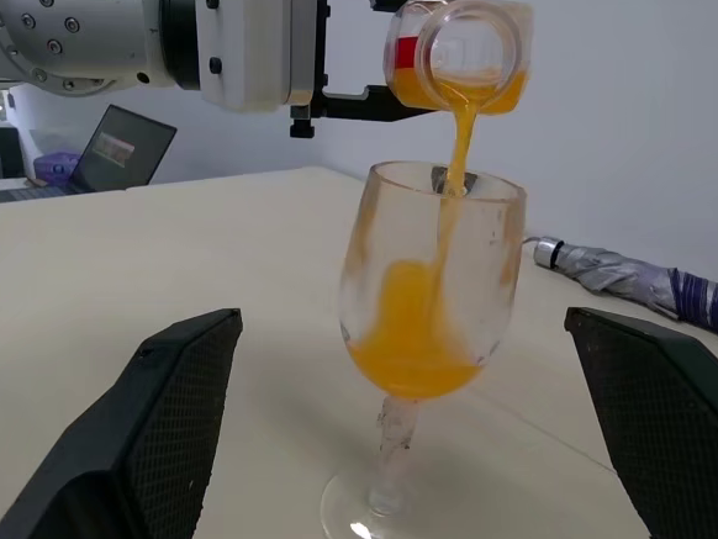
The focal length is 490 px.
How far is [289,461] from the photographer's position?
0.878ft

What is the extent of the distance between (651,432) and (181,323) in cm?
8.2

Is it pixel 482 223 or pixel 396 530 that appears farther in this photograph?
pixel 396 530

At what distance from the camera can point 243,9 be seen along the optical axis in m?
0.17

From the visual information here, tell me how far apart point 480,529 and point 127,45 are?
27.4cm

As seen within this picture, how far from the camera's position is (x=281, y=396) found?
1.038ft

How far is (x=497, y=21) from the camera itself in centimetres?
16.2

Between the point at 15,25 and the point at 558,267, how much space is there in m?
0.54

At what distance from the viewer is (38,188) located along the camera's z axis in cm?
101.9

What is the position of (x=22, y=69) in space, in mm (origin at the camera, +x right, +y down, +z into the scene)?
(-138, -82, 198)

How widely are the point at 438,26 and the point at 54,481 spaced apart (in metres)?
0.17

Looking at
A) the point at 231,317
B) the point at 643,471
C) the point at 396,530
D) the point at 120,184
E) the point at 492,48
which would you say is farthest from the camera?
the point at 120,184

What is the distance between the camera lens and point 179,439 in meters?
0.07

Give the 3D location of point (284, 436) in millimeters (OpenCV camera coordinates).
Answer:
(-45, 99, 286)

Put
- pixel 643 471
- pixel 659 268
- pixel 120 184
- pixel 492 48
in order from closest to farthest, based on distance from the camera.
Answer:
1. pixel 643 471
2. pixel 492 48
3. pixel 659 268
4. pixel 120 184

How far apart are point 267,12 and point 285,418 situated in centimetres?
22.4

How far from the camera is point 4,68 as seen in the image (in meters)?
0.20

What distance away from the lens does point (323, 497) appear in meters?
0.25

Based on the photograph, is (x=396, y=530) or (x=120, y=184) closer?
(x=396, y=530)

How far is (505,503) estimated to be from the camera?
0.851 feet

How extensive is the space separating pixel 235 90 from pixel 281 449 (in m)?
0.20

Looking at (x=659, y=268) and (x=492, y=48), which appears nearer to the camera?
(x=492, y=48)

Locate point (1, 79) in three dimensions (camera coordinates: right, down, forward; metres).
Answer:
(-0.149, -0.079, 0.200)
